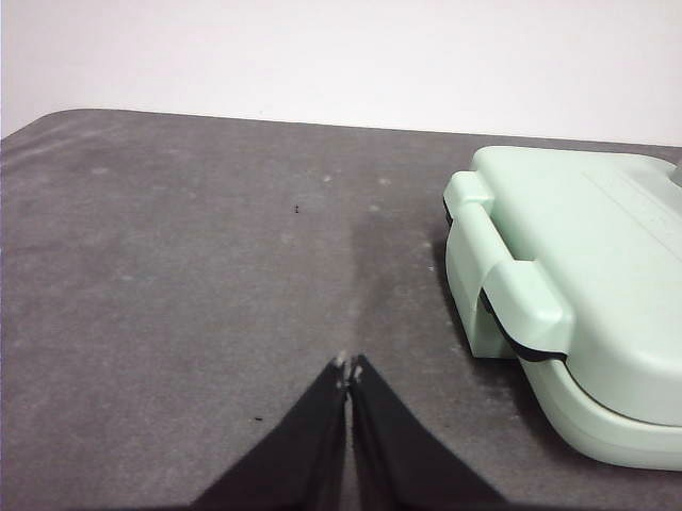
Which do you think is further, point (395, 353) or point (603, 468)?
point (395, 353)

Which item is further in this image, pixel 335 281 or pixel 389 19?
pixel 389 19

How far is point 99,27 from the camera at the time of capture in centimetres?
62.3

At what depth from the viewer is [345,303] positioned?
1.133 ft

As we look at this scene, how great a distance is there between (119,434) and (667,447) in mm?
253

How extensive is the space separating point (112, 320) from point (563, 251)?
0.898 ft

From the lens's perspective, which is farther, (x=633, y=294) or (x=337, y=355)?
(x=337, y=355)

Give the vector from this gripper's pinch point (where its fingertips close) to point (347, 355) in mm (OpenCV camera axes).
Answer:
(-2, 32, 177)

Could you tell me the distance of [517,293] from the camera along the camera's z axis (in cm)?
23.5

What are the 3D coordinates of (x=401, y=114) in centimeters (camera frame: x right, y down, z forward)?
(7.5, -20.5, 69.8)

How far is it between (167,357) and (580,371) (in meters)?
0.223

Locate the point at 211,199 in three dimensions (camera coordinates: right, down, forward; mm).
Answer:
(-133, -55, 468)

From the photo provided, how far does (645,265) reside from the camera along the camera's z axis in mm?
244

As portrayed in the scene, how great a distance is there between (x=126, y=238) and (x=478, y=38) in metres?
0.516

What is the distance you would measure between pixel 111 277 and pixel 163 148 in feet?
0.880

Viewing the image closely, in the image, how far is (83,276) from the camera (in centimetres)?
35.1

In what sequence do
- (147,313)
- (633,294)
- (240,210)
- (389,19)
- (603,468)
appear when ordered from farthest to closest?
(389,19)
(240,210)
(147,313)
(603,468)
(633,294)

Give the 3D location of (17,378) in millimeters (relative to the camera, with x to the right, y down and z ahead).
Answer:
(-183, 68, 269)

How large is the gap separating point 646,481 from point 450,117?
56.0 cm

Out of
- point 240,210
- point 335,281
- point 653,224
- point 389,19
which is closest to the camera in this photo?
point 653,224

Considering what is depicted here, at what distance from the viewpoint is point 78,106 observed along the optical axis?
0.674m

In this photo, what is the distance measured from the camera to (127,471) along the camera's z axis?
22.8cm

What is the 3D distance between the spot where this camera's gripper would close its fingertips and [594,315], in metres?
0.139

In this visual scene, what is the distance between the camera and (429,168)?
0.576 metres

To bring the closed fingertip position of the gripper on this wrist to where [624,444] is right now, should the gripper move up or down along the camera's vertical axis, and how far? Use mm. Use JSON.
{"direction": "down", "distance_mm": 51}

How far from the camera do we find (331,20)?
0.630 m

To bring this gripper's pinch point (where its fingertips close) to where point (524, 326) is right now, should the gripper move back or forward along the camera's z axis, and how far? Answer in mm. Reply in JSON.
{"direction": "forward", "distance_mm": 103}
